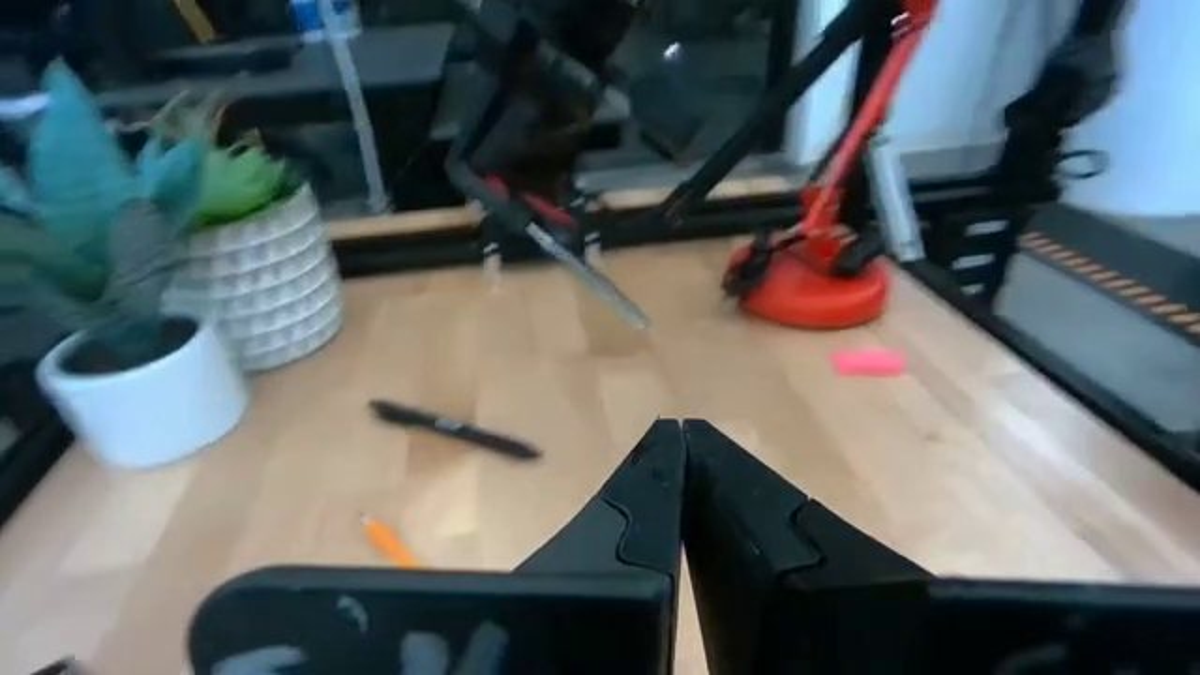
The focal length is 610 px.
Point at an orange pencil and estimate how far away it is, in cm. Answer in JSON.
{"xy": [385, 542], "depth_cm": 34.8}
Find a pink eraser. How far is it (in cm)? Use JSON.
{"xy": [855, 362], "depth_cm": 48.1}
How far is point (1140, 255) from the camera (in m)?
2.590
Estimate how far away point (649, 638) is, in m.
0.036
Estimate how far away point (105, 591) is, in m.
0.330
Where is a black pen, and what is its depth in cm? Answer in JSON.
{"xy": [394, 413], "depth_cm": 44.0}
